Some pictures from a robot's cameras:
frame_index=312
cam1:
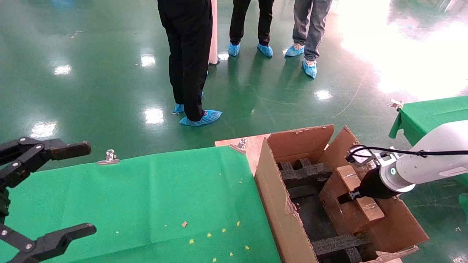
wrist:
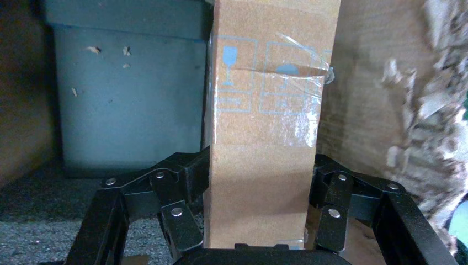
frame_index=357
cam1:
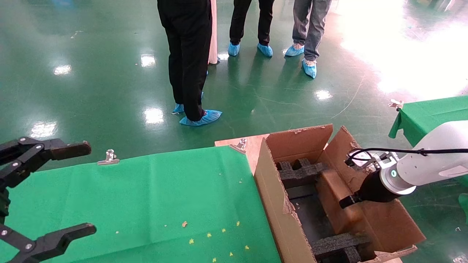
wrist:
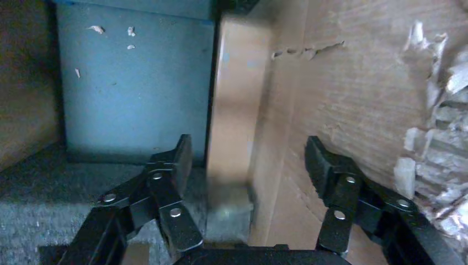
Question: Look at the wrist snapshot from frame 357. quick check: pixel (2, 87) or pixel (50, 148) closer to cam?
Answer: pixel (2, 87)

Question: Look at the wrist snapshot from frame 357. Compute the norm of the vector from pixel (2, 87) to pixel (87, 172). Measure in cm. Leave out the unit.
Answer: 12.3

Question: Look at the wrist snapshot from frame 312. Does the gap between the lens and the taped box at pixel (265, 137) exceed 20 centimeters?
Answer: No.

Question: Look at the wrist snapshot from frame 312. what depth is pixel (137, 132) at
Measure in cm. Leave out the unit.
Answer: 31.8

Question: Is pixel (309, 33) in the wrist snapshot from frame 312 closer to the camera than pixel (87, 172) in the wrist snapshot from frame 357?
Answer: Yes.

